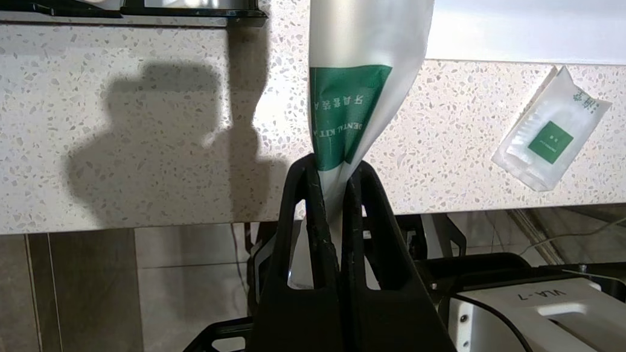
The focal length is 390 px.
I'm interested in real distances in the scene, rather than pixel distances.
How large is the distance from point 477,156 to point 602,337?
264 mm

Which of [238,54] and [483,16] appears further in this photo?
[483,16]

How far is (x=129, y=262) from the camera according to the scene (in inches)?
42.92

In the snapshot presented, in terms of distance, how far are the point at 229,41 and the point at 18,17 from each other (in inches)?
5.23

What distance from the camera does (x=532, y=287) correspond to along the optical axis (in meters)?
0.489

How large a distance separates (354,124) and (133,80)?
0.212 meters

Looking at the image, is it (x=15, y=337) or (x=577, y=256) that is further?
(x=577, y=256)

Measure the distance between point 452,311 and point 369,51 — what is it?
1.394 feet

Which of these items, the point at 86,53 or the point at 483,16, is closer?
the point at 86,53

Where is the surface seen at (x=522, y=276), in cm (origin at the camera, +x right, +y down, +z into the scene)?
(27.6, 13.4, 52.4)

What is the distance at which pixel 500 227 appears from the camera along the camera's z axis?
4.545ft

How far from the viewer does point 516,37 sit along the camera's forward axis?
0.468 metres

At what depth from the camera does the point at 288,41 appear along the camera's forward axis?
296 mm

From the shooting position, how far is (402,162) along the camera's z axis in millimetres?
333

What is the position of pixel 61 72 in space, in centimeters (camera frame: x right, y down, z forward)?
(-17.3, -7.1, 26.5)

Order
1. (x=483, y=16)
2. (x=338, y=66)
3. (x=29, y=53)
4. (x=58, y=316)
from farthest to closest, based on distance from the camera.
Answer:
(x=58, y=316) → (x=483, y=16) → (x=29, y=53) → (x=338, y=66)

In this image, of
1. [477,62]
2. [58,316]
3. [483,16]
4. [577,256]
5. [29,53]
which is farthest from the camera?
[577,256]

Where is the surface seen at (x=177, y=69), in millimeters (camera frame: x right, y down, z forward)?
(-98, -76, 281)

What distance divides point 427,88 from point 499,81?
0.067 metres

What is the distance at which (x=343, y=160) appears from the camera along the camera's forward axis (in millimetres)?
129

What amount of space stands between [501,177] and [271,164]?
0.678 ft

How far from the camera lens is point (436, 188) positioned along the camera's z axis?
344mm

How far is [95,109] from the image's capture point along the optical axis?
0.898 ft
